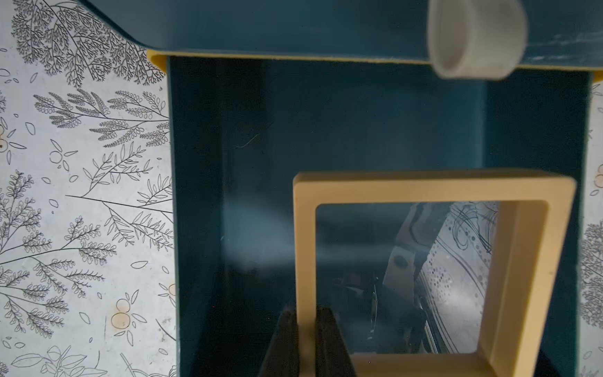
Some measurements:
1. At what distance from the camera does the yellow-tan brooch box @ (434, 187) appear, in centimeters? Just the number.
7.3
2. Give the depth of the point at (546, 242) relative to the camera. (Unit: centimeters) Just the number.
8.0
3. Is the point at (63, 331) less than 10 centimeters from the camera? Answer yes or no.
no
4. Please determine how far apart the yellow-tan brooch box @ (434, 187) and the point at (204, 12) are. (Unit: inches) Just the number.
3.2
